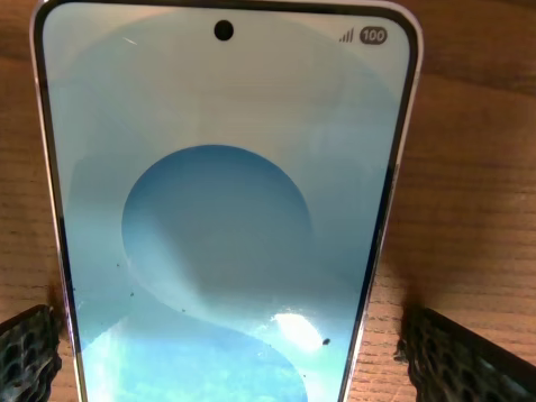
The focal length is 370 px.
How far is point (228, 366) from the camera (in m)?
0.092
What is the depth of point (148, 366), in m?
0.093
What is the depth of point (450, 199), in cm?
8.3
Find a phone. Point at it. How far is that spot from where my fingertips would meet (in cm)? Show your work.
Where the fingertips would meet: at (226, 329), depth ≈ 9.5 cm
Phone: at (225, 103), depth ≈ 7.0 cm
Forward = object depth − fingertip depth = 7.0 − 9.5 = -2.5 cm
Right of the fingertips ≈ 0.0 cm
Down from the fingertips ≈ -5.2 cm
Distance = √(forward² + right² + down²) = √((-2.5)² + 0.0² + (-5.2)²) = 5.8 cm
